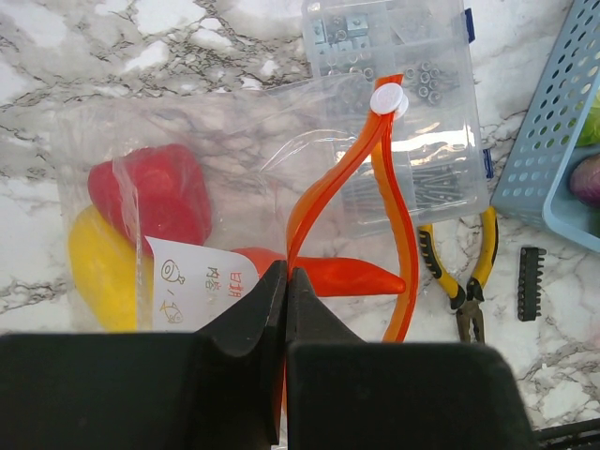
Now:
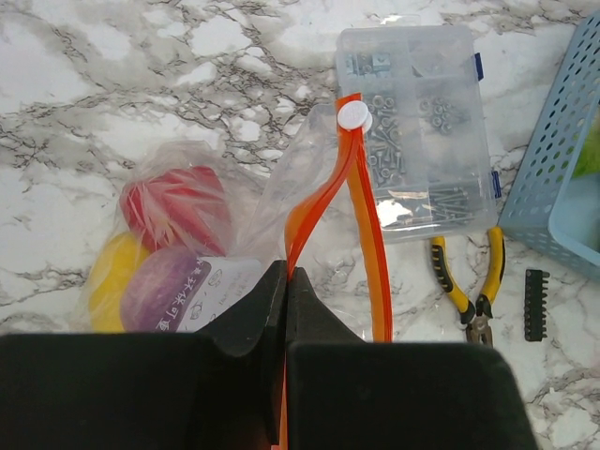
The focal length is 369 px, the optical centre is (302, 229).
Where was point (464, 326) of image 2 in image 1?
[454, 311]
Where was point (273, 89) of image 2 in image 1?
[235, 68]
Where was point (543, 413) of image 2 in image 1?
[534, 388]
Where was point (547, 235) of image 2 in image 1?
[542, 221]
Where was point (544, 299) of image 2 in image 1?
[539, 277]
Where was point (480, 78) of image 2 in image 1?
[471, 39]
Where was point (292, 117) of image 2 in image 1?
[260, 99]
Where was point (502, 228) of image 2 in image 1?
[496, 206]
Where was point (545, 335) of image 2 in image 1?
[539, 313]
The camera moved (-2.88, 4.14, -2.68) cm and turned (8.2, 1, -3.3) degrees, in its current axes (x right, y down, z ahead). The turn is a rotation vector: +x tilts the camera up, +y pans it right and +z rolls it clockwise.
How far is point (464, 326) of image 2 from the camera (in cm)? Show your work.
Match in image 1: (454, 311)
Lens distortion: small
With the camera's turn undone = (454, 311) rotated by (-8.2, -1, 3.3) degrees = (446, 377)
Disparity in y = 377 - 326 = 51 px
Pixels from centre = 377 - 229 = 148 px
Depth = (focal length * move down - pixels from centre * move ahead) / disparity = (369 * 4.14 - 148 * (-2.68)) / 51 = (1527.66 - (-396.64)) / 51 = 1924.3 / 51 = 37.7 cm
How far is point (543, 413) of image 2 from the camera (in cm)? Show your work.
Match in image 1: (534, 388)
Lens distortion: small
With the camera's turn undone = (534, 388) rotated by (-8.2, -1, 3.3) degrees = (531, 467)
Disparity in y = 467 - 413 = 54 px
Pixels from centre = 467 - 229 = 238 px
Depth = (focal length * move down - pixels from centre * move ahead) / disparity = (369 * 4.14 - 238 * (-2.68)) / 54 = (1527.66 - (-637.84)) / 54 = 2165.5 / 54 = 40.1 cm
